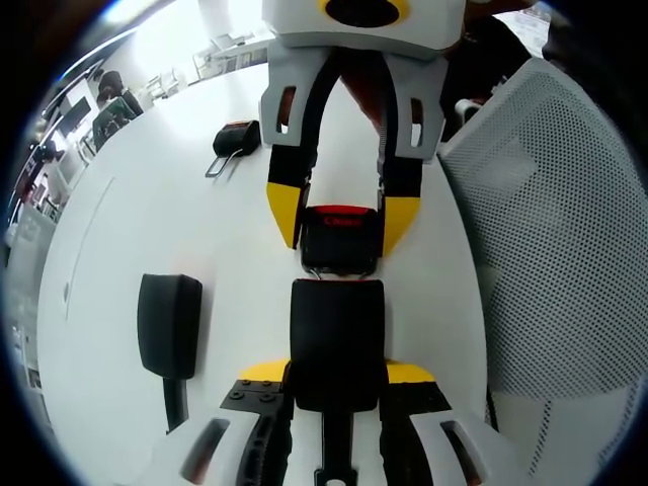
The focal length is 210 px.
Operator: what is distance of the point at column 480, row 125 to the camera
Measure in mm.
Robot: approximately 148 mm
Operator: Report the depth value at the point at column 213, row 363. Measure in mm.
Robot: approximately 116 mm
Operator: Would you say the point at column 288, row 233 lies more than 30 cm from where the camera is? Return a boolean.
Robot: false
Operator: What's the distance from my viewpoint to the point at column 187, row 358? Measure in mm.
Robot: approximately 108 mm
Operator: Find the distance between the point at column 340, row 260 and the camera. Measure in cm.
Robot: approximately 12.9 cm
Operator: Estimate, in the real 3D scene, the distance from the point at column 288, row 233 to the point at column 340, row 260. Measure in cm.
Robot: approximately 3.9 cm
